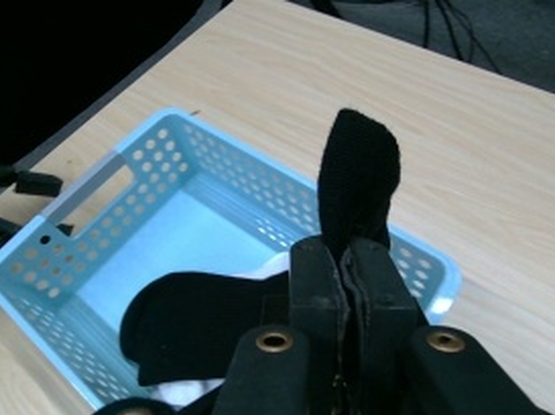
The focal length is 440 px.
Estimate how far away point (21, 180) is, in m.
0.430
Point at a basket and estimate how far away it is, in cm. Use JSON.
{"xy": [212, 210], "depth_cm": 43.1}
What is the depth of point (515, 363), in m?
0.327
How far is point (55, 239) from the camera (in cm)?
36.3
